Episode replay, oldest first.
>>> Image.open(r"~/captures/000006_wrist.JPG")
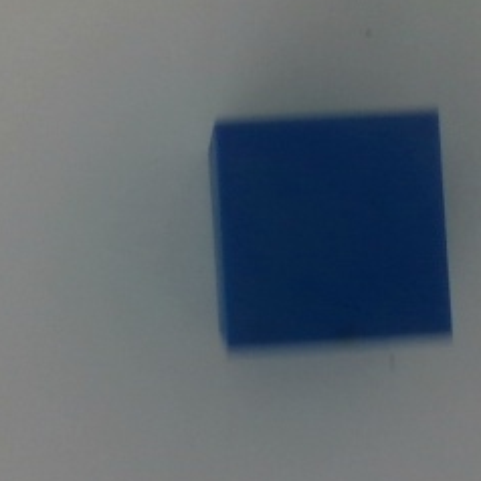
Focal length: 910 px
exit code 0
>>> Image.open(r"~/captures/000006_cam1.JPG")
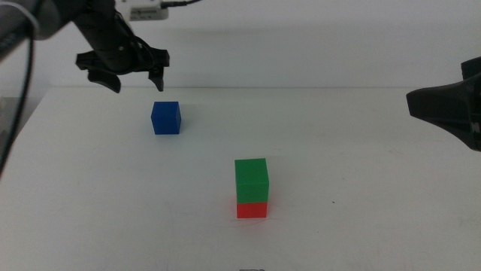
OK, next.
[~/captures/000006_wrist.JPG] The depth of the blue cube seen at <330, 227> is 201 millimeters.
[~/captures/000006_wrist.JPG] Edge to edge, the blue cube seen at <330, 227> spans 52 millimeters.
